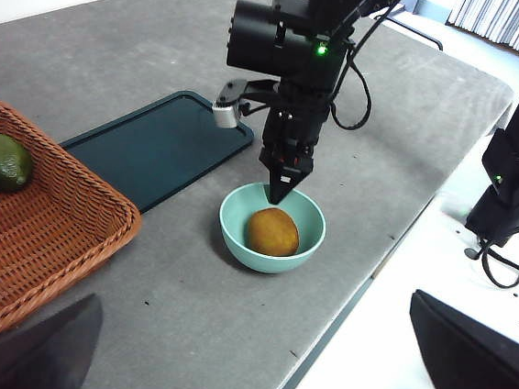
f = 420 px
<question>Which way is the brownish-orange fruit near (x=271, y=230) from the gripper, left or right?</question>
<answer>Right</answer>
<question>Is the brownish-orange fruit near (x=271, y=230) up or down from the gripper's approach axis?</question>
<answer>Down</answer>
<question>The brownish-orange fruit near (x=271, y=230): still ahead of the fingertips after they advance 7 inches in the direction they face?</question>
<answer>Yes</answer>
